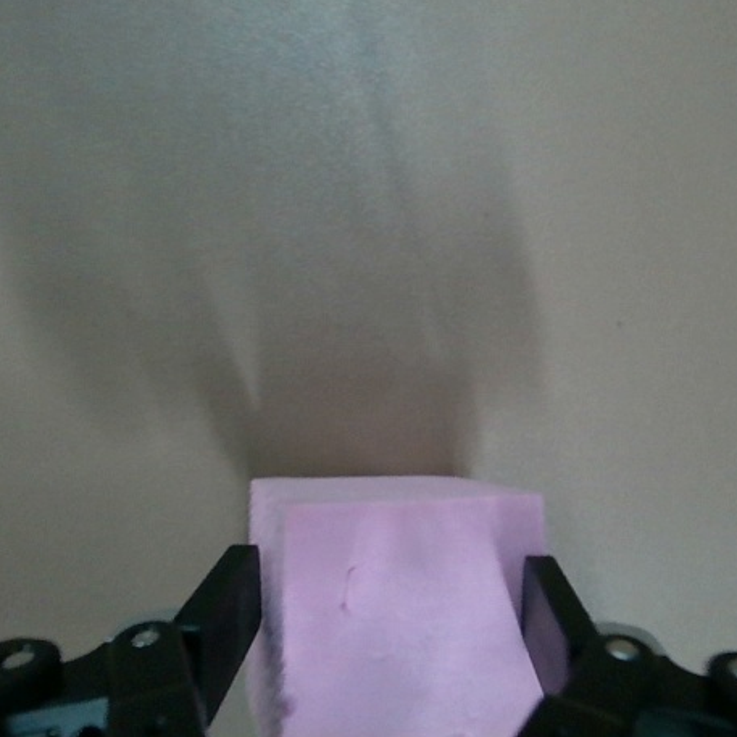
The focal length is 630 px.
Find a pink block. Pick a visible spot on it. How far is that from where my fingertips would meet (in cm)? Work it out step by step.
Where the fingertips would meet: at (391, 594), depth: about 16.4 cm
Pink block: at (387, 641), depth: about 14.5 cm
Ahead = object depth - fingertip depth = 14.5 - 16.4 = -1.9 cm
Right of the fingertips: about 0.0 cm
Down from the fingertips: about 0.4 cm
Straight-line distance = sqrt(ahead^2 + right^2 + down^2) = sqrt((-1.9)^2 + 0.0^2 + 0.4^2) = 1.9 cm
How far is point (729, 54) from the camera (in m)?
0.190
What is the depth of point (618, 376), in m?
0.202
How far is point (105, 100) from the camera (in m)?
0.174
